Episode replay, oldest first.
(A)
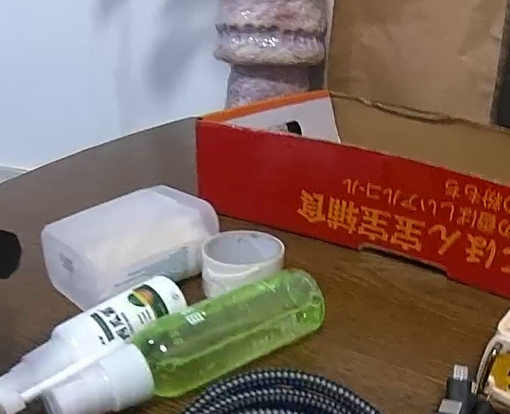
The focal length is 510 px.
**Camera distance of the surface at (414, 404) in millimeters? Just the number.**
193

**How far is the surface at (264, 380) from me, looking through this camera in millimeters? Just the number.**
134

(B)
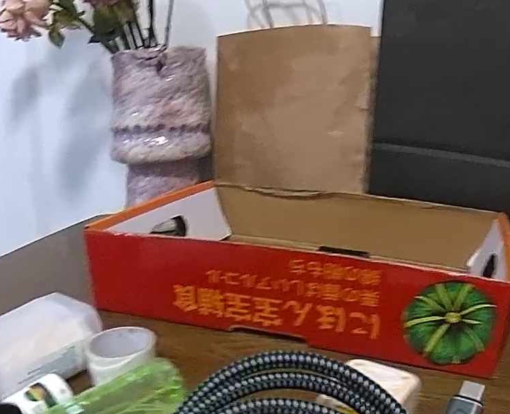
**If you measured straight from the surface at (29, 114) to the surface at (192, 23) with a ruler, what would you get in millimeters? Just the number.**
359

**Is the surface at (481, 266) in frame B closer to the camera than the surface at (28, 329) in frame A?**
no

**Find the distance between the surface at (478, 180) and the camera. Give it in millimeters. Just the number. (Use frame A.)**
268

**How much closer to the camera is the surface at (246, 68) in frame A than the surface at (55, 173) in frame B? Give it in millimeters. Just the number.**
263

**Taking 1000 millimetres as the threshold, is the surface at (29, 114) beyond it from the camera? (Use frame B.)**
no

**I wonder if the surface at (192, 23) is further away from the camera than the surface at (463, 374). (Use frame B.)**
yes

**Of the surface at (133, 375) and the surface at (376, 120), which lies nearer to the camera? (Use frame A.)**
surface at (133, 375)

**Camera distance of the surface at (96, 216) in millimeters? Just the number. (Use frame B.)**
780

